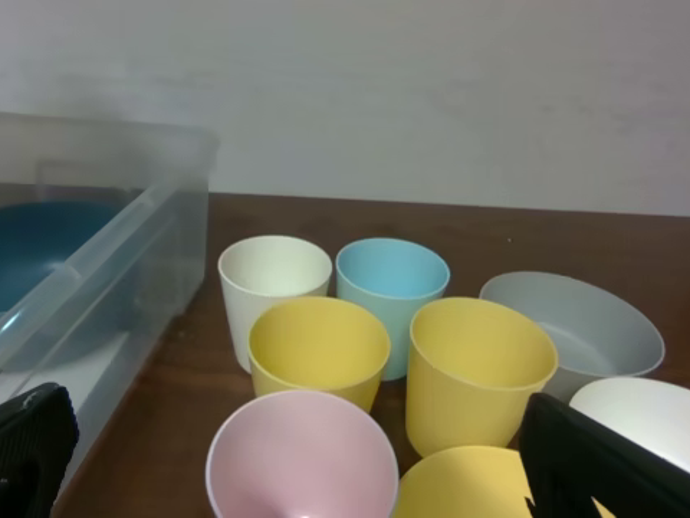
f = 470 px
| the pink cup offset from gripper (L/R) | 0.5 centimeters right |
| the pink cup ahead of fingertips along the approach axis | 9.6 centimeters |
